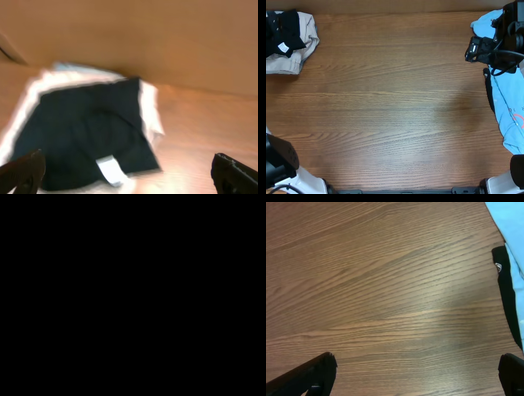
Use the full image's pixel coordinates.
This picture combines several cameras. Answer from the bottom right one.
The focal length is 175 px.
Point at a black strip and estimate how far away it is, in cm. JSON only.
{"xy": [508, 294], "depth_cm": 30.2}
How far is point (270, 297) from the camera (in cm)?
42.4
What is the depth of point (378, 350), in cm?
36.9
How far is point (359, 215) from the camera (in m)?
0.358
